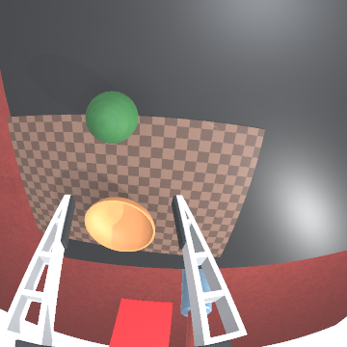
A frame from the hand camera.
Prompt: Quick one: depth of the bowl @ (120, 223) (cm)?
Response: 34.7 cm

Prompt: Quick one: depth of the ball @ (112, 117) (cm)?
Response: 19.8 cm

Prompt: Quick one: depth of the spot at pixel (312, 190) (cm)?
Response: 31.8 cm

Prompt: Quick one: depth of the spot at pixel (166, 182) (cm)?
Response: 30.8 cm

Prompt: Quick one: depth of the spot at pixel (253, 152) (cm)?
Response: 28.4 cm

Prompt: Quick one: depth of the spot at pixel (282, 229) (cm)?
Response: 36.3 cm

